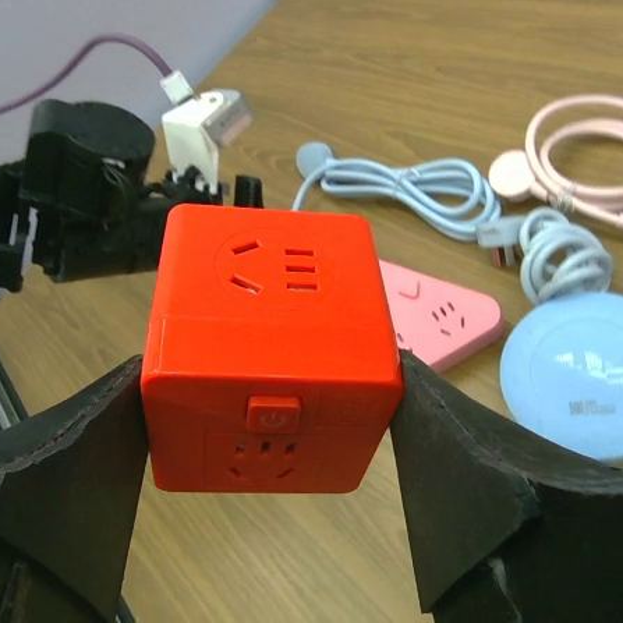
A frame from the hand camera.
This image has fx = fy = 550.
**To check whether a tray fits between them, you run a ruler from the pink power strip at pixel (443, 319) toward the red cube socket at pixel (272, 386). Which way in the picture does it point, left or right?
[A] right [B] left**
B

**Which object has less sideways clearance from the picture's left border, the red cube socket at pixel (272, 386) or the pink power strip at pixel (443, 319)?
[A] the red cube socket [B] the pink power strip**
A

